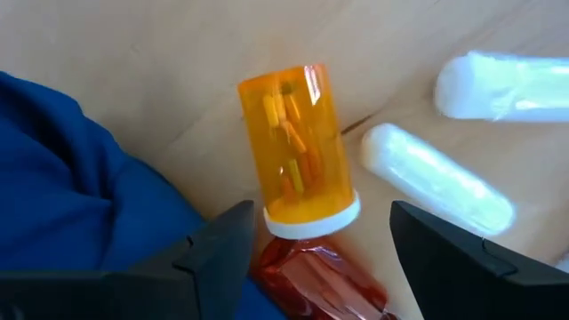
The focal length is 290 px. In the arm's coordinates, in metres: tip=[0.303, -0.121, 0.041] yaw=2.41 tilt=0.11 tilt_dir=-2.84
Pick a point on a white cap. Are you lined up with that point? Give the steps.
White cap: at (295, 231)
Where the gripper would land: (309, 200)
Error right in the image ≈ -0.006 m
Error up in the image ≈ -0.013 m
Image right, in the arm's axes = (cos(yaw), sin(yaw)) = (cos(2.41), sin(2.41)) = (-0.744, 0.668)
Image up, in the arm's axes = (-sin(yaw), cos(yaw)) = (-0.668, -0.744)
Move = error right × image right + error up × image up = -0.006 × (-0.744, 0.668) + (-0.013) × (-0.668, -0.744) = (0.013, 0.006) m
Goal = tip + move = (0.303, -0.121) + (0.013, 0.006) = (0.316, -0.115) m
Distance to move = √(0.013² + 0.006²) = 0.014 m
Lined up (within 0.02 m)? 0.014 < 0.02, so yes
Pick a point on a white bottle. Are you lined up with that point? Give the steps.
White bottle: at (494, 87)
Where the gripper would land: (309, 200)
Error right in the image ≈ 0.081 m
Error up in the image ≈ 0.046 m
Image right, in the arm's axes = (cos(yaw), sin(yaw)) = (cos(2.41), sin(2.41)) = (-0.744, 0.668)
Image up, in the arm's axes = (-sin(yaw), cos(yaw)) = (-0.668, -0.744)
Move = error right × image right + error up × image up = 0.081 × (-0.744, 0.668) + 0.046 × (-0.668, -0.744) = (-0.091, 0.020) m
Goal = tip + move = (0.303, -0.121) + (-0.091, 0.020) = (0.212, -0.101) m
Distance to move = √((-0.091)² + 0.020²) = 0.093 m
Lined up (within 0.02 m)? 0.093 ≥ 0.02, so no
